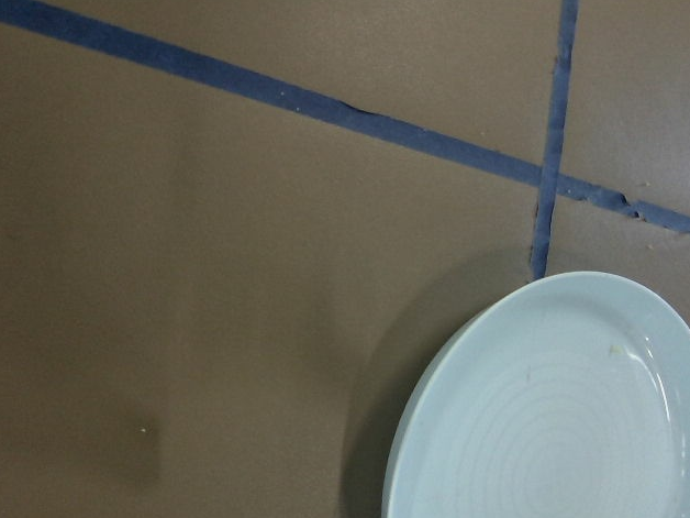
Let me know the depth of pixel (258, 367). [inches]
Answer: 7.0 inches, roughly.
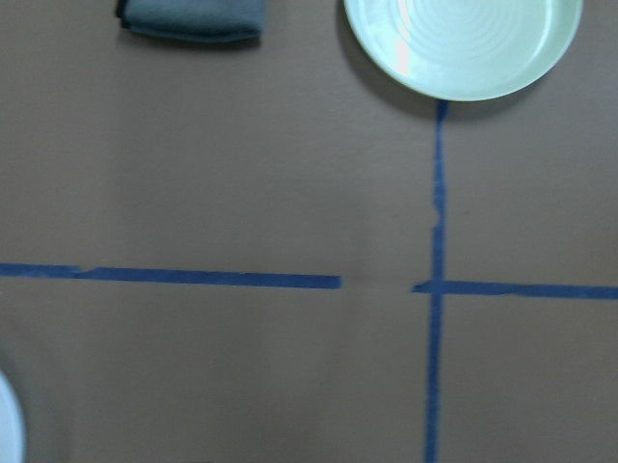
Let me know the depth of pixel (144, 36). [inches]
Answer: 14.0 inches, roughly.
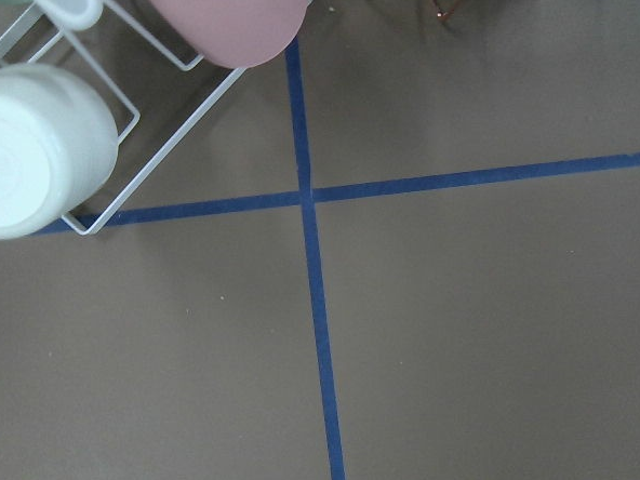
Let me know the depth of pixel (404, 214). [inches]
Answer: 14.0 inches, roughly.
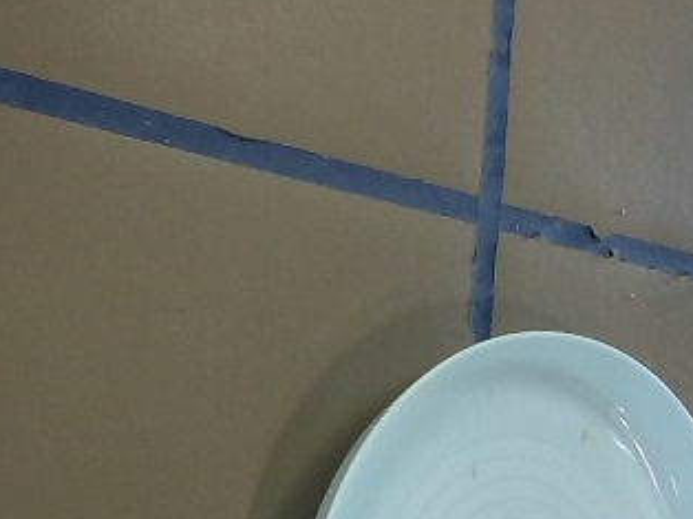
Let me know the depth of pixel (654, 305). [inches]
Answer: 15.9 inches, roughly.
